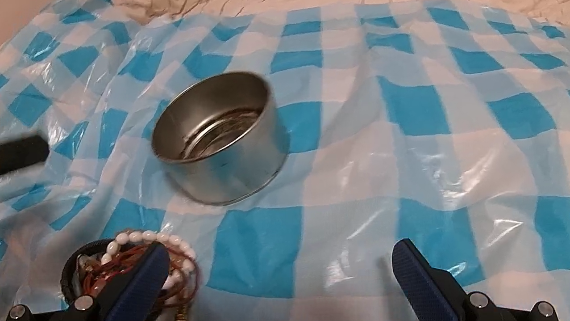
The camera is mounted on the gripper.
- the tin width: 8 centimetres
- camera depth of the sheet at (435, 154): 16 centimetres
